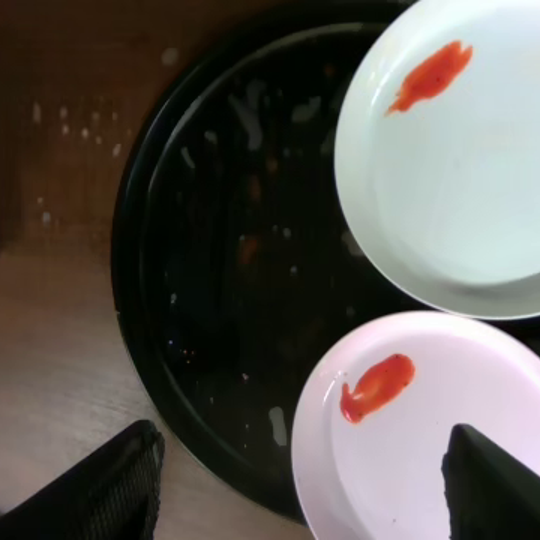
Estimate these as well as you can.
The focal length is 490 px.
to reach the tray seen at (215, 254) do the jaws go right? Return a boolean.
False

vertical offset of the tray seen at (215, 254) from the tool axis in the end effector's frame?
Down 3.0 inches

